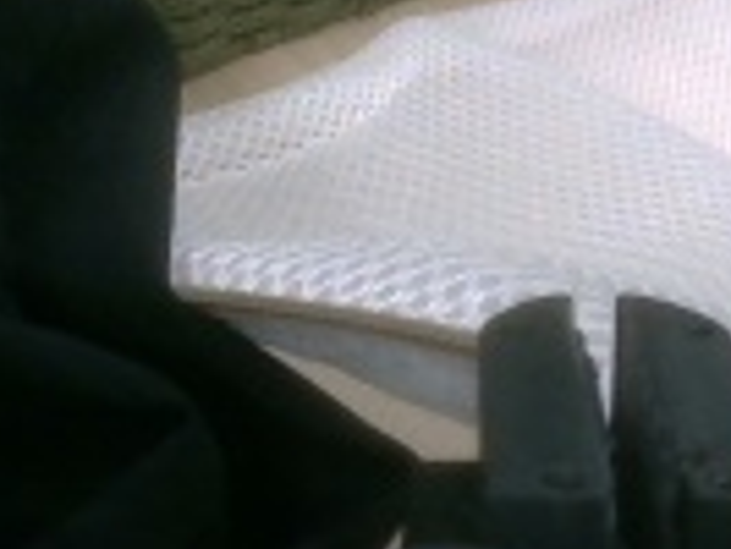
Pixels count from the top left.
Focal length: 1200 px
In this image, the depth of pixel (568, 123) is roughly 31 centimeters.
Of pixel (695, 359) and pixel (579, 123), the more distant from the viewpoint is pixel (579, 123).
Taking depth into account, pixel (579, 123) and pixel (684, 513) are 24 centimeters apart.
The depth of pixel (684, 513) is 7 centimeters.
